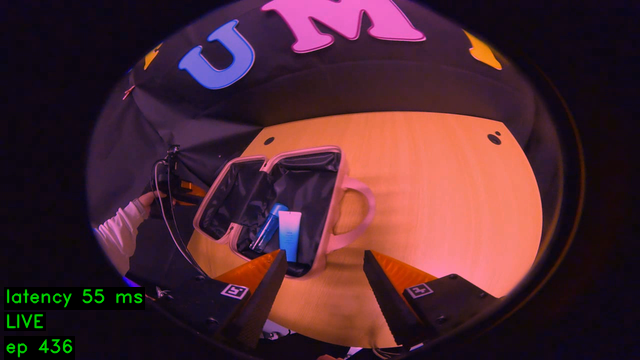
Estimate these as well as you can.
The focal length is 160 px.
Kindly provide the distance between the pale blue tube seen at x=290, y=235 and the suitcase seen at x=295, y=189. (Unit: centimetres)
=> 15.4 cm.
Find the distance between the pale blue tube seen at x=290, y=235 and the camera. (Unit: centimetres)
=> 33.7 cm.
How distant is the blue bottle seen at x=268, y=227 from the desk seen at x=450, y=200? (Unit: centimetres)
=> 42.1 cm.
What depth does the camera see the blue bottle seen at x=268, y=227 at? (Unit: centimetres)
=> 36.3 cm.
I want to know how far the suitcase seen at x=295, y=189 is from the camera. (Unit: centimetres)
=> 44.1 cm.
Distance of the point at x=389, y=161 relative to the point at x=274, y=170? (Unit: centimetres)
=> 33.3 cm.
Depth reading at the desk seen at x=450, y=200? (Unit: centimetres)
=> 25.7 cm.
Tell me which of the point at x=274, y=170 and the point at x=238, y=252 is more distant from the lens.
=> The point at x=274, y=170.
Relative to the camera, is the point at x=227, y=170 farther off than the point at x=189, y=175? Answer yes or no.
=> No.
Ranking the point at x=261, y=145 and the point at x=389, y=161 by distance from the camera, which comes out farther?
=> The point at x=261, y=145.
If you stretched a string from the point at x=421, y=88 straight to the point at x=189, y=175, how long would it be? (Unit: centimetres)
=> 121.3 cm.
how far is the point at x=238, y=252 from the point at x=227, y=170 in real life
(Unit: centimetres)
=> 39.2 cm.
